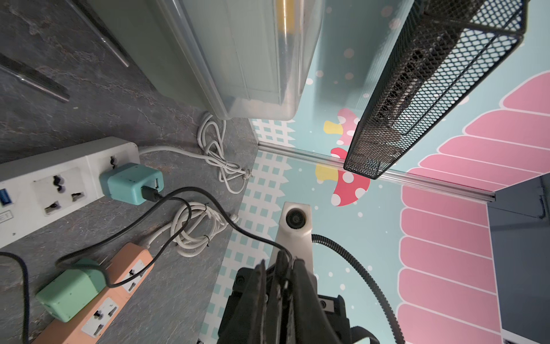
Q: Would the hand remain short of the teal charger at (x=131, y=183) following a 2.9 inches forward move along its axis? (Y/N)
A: Y
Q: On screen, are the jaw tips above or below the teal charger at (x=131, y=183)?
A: below
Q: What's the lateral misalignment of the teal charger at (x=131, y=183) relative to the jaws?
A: left 6.0 inches
